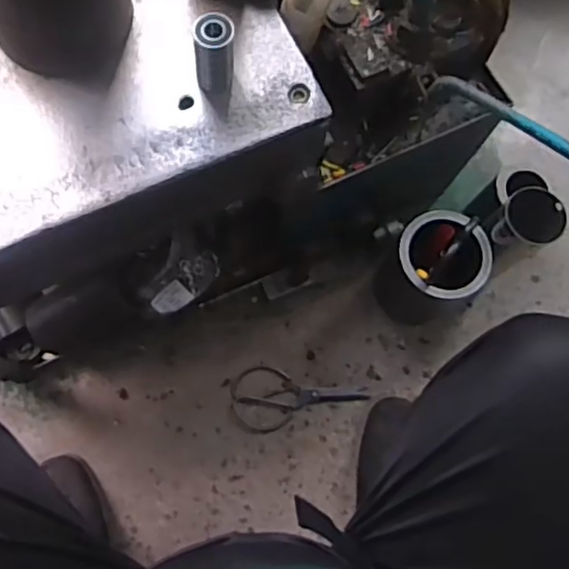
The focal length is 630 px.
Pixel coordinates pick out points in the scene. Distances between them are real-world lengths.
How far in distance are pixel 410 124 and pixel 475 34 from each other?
12.4 cm

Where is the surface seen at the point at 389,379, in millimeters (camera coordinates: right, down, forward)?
(156, 143, 970)

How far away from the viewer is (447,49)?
2.321 feet

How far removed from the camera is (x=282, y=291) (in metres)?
0.96

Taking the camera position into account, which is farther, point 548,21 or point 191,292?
point 548,21

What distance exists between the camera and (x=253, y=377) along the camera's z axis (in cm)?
95.1

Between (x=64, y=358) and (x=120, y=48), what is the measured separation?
525mm

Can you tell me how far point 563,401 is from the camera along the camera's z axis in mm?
499

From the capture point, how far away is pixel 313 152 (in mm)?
631

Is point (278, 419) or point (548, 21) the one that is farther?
point (548, 21)

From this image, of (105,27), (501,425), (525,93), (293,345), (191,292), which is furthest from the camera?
(525,93)

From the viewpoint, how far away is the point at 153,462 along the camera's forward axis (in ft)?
2.99

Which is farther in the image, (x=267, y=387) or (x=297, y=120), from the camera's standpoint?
(x=267, y=387)

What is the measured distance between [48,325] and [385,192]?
519mm

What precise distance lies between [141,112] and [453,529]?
1.411 ft

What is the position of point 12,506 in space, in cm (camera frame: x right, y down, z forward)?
(-21.0, 17.1, 47.5)

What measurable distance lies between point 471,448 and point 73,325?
58.4 cm

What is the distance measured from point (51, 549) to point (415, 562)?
284 mm

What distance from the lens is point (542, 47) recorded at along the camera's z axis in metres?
1.16

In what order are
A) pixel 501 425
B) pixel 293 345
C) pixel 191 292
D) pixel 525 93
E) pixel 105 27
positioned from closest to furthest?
pixel 501 425 → pixel 105 27 → pixel 191 292 → pixel 293 345 → pixel 525 93

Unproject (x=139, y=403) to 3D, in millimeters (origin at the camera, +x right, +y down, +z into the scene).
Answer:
(-218, 176, 928)

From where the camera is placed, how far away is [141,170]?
53.9 cm

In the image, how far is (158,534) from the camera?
34.97 inches
